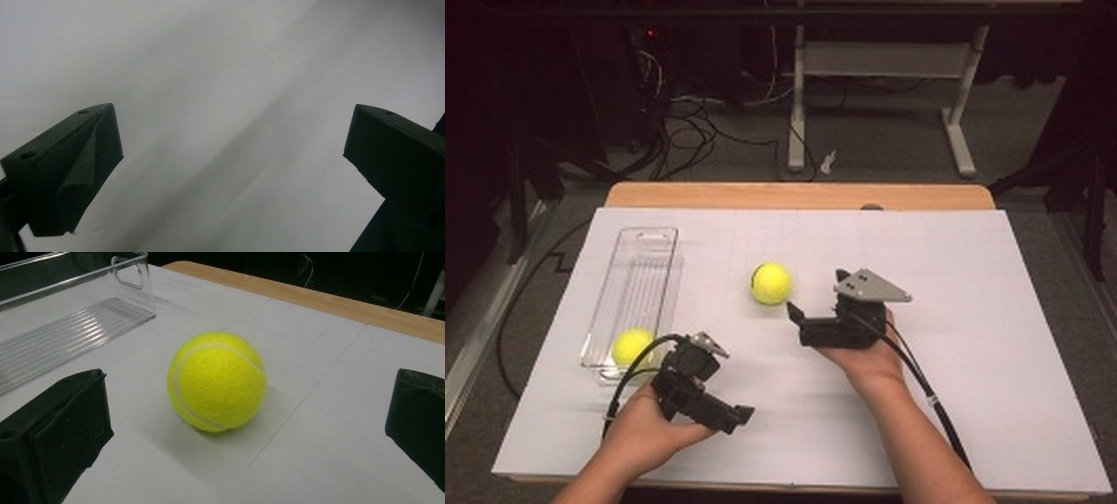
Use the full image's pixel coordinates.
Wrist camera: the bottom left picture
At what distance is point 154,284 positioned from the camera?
425mm

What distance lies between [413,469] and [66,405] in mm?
191

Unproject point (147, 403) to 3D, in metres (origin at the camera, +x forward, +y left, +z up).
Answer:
(0.228, 0.059, -0.020)

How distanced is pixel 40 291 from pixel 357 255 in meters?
1.544

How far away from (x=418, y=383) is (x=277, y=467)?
114mm

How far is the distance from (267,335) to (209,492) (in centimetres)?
18.0

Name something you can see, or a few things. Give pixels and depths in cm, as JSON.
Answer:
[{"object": "tray", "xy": [61, 312], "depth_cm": 25.4}]

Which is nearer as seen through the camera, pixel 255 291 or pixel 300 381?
pixel 300 381

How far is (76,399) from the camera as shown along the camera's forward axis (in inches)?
2.83

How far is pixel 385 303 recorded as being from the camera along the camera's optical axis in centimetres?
141.9

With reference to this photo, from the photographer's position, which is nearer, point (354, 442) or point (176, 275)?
point (354, 442)

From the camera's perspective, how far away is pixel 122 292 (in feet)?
0.960

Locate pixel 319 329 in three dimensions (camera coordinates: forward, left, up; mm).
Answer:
(304, -102, 51)

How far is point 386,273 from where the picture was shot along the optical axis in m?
1.352

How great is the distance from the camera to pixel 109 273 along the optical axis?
0.273 metres

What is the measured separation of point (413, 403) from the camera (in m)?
0.081

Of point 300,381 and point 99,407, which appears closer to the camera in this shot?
point 99,407

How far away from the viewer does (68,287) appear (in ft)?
0.813
